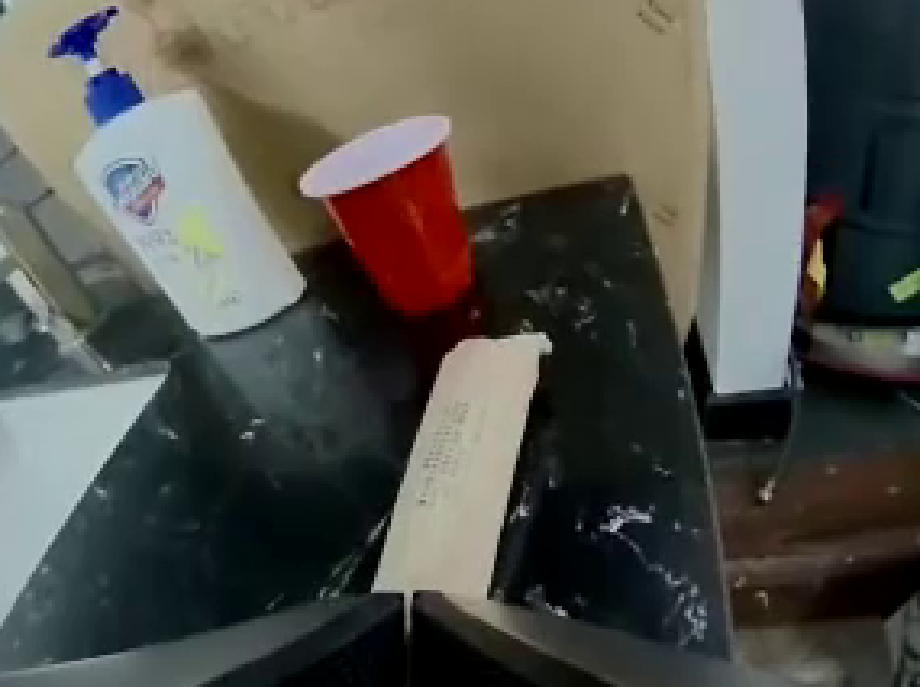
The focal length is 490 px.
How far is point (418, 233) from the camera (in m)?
0.204
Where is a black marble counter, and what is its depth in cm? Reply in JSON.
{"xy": [269, 459], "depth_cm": 20.1}
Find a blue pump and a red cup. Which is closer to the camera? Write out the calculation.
Blue pump: pixel (169, 198), depth ≈ 24.2 cm
Red cup: pixel (398, 211), depth ≈ 19.4 cm
Comparison: 19.4 < 24.2
Closer: red cup
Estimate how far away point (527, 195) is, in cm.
29.2
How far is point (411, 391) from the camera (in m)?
0.202
